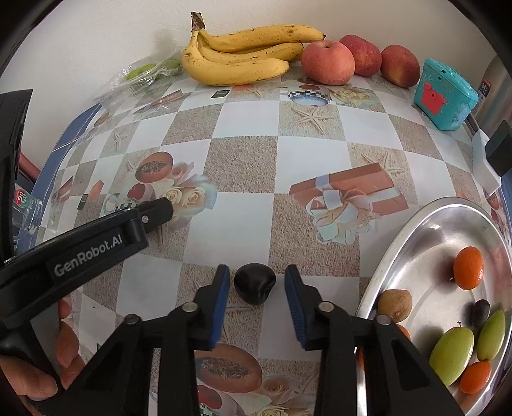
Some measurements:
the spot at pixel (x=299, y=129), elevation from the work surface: 0 inches
